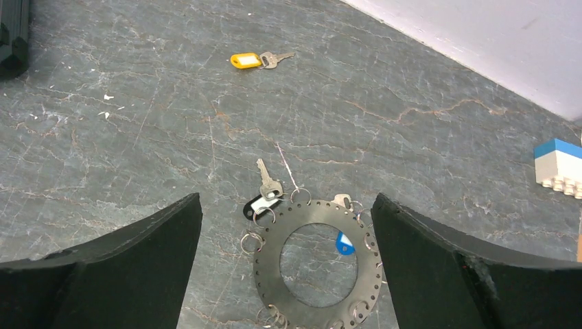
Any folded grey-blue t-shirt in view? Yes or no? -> No
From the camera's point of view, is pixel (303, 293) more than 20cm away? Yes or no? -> Yes
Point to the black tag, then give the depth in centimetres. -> (251, 210), 32cm
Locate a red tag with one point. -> I can't find the red tag in this picture.
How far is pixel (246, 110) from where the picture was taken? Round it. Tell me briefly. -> About 38cm from the camera.
